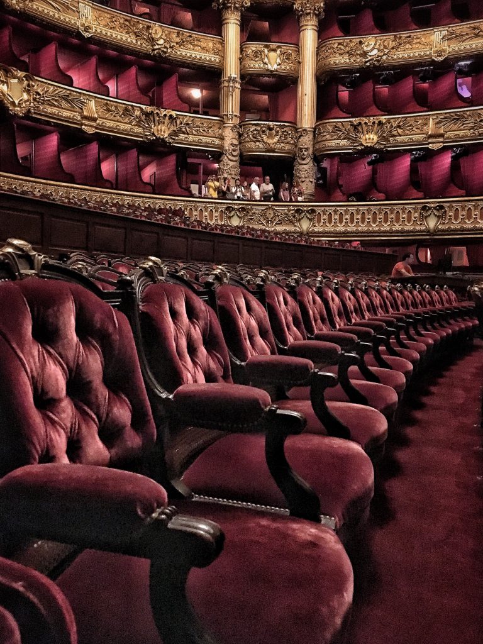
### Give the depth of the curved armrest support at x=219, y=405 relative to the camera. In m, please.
2.15 metres

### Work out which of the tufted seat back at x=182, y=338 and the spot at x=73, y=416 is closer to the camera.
The spot at x=73, y=416

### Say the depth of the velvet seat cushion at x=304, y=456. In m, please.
2.29 metres

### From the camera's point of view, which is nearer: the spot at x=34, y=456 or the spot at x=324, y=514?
The spot at x=34, y=456

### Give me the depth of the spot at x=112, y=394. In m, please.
2.04 metres

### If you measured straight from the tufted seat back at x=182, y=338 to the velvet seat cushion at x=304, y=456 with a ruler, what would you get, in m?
0.52 metres

